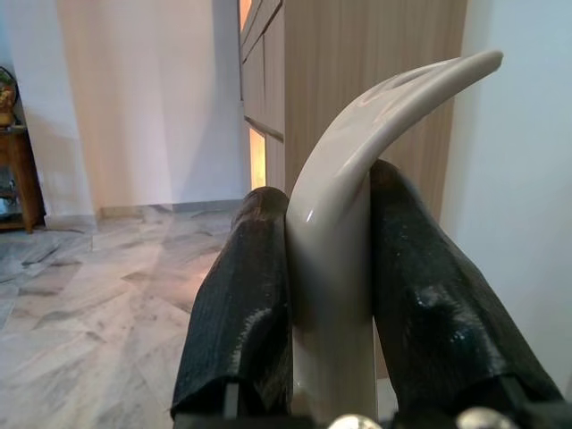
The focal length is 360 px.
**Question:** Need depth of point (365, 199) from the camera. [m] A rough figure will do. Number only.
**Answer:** 0.07

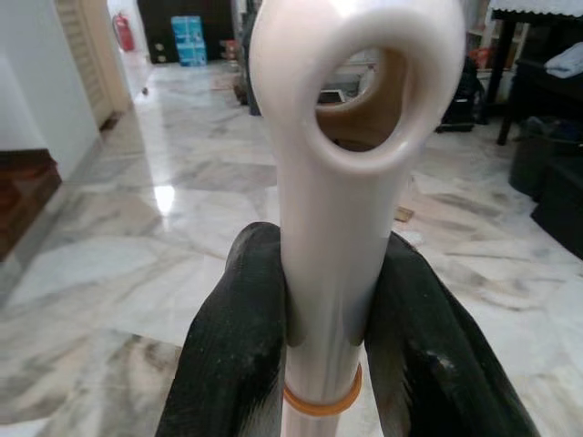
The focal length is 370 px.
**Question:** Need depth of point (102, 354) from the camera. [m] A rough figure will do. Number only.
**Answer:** 0.96

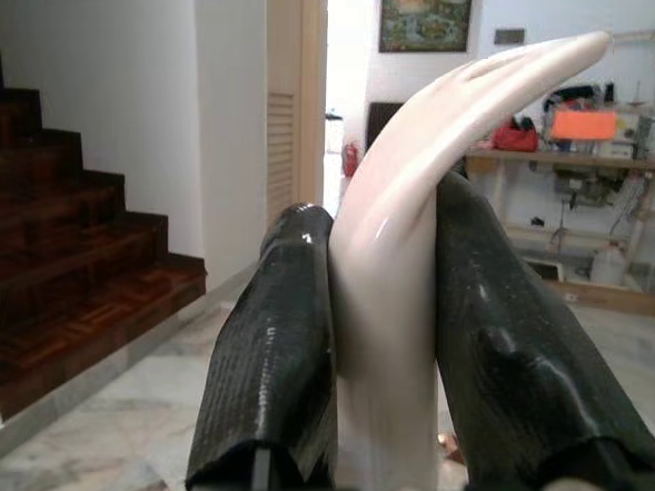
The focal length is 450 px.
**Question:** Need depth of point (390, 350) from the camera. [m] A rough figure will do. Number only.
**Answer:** 0.08

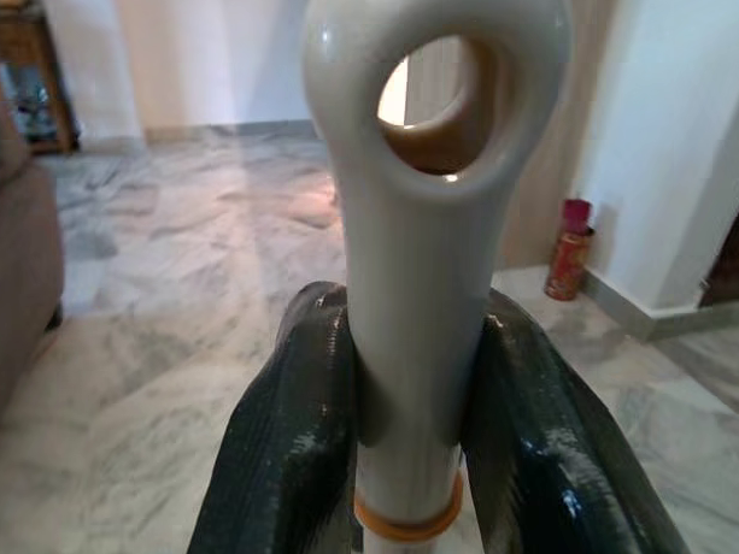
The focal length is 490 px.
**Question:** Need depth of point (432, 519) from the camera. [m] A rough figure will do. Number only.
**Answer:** 0.10

